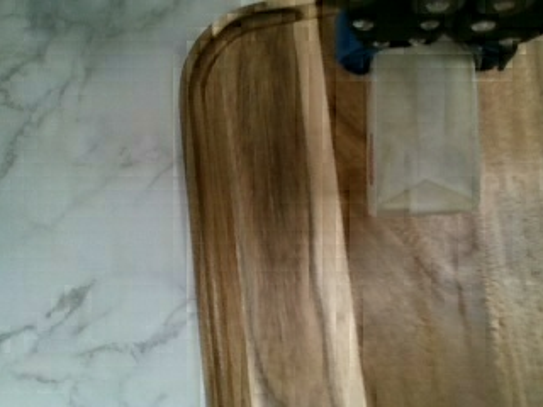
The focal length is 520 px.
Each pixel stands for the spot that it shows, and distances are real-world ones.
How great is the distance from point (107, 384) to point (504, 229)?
0.26 m

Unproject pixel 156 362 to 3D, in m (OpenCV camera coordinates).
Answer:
(-0.070, 0.098, 0.331)

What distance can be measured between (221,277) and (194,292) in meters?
0.03

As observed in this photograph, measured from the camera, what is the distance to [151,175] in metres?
0.34

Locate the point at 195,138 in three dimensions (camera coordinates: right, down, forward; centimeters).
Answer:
(-4.6, -4.0, 32.7)

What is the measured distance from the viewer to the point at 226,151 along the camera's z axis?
0.32 m

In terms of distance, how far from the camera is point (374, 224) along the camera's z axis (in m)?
0.29

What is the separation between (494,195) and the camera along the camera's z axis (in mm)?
284

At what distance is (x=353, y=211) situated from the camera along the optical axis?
298mm

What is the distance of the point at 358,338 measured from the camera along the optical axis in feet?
0.96

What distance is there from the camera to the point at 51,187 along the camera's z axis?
355 mm

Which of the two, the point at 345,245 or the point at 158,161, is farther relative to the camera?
the point at 158,161

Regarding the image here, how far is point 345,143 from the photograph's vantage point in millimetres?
301

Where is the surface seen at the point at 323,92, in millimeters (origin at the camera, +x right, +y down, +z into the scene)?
(30, -66, 307)

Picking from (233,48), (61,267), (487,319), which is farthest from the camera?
(61,267)

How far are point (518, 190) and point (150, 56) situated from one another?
0.24 m

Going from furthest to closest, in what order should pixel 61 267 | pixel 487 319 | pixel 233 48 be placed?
pixel 61 267 → pixel 233 48 → pixel 487 319

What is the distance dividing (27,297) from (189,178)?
13.2 centimetres

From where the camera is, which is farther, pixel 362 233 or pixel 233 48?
pixel 233 48

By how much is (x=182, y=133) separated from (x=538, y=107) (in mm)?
211

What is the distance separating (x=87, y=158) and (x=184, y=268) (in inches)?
3.86

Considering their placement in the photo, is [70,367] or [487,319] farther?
[70,367]

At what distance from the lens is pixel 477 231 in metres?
0.28
